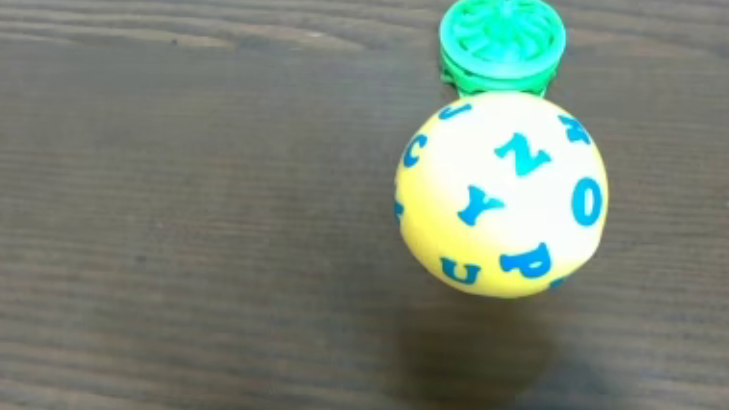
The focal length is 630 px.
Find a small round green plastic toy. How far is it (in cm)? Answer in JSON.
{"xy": [501, 27], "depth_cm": 25.7}
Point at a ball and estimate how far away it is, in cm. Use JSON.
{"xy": [501, 172], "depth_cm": 16.8}
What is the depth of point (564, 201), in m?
0.169
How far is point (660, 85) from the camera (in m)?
0.270
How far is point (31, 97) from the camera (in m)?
0.272
